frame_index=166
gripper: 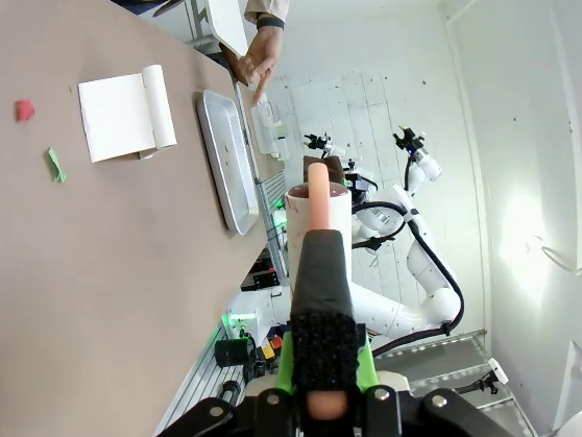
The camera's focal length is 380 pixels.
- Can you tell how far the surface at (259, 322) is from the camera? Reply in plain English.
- The distance between the lens and the surface at (259, 322) is 113.0 centimeters.
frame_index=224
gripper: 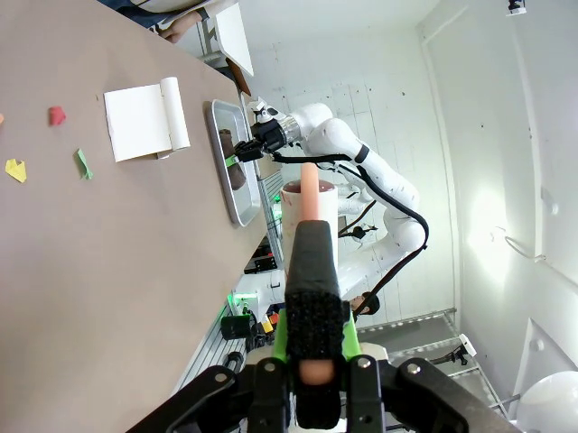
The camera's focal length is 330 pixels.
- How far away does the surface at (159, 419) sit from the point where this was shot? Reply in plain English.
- The distance between the lens and the surface at (159, 419) is 7.2 centimeters.
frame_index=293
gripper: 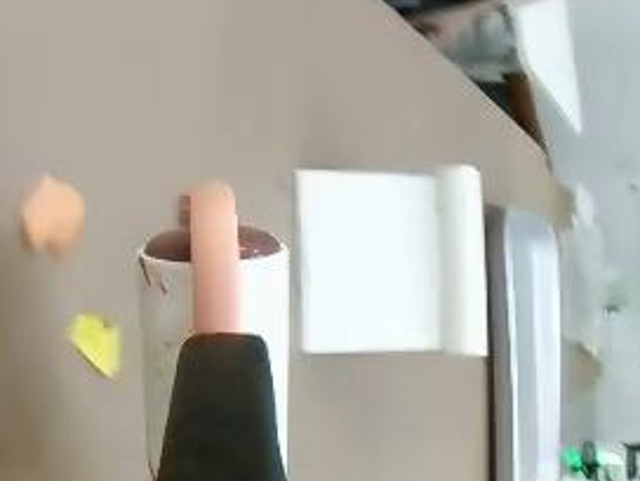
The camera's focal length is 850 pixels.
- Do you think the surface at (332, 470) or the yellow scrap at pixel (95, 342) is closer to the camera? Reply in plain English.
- Looking at the surface at (332, 470) and the yellow scrap at pixel (95, 342), what sits nearer the lens is the yellow scrap at pixel (95, 342).
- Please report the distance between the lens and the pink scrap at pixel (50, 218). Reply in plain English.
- The range from the camera to the pink scrap at pixel (50, 218) is 30.4 centimeters.
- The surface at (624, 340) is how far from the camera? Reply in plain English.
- Measured from the camera, the surface at (624, 340) is 358.8 centimeters away.
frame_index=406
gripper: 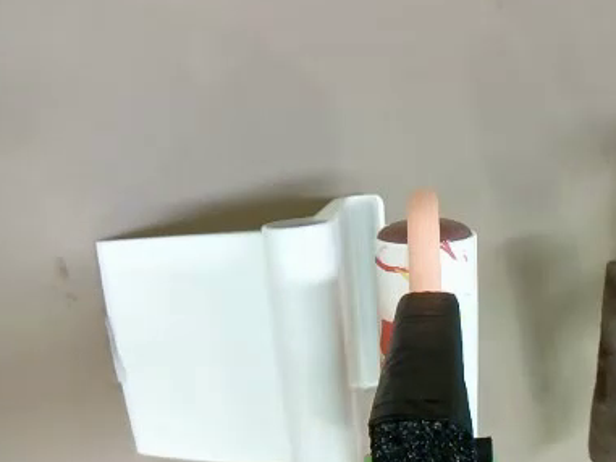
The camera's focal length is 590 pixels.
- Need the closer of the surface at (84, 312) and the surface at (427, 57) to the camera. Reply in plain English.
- Out of the surface at (84, 312) and the surface at (427, 57), closest to the camera is the surface at (84, 312).
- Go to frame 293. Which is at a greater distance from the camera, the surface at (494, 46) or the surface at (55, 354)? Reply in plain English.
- Of the pair the surface at (494, 46) and the surface at (55, 354), the one farther out is the surface at (494, 46).
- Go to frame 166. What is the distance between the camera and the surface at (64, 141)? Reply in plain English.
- The camera depth at the surface at (64, 141) is 36.3 centimeters.
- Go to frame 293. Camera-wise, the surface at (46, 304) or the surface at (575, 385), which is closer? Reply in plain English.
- Looking at the surface at (46, 304) and the surface at (575, 385), the camera sits closer to the surface at (46, 304).
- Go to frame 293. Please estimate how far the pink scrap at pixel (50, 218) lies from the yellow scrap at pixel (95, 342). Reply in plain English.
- The vector from the pink scrap at pixel (50, 218) to the yellow scrap at pixel (95, 342) has a length of 5.2 centimeters.
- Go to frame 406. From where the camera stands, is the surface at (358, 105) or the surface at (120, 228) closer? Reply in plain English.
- Between the surface at (358, 105) and the surface at (120, 228), the lens is nearest to the surface at (120, 228).
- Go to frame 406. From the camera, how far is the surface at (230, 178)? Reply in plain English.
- The surface at (230, 178) sits 28.2 centimeters from the camera.
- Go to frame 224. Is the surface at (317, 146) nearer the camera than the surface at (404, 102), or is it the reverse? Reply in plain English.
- Looking at the surface at (317, 146) and the surface at (404, 102), the camera sits closer to the surface at (317, 146).
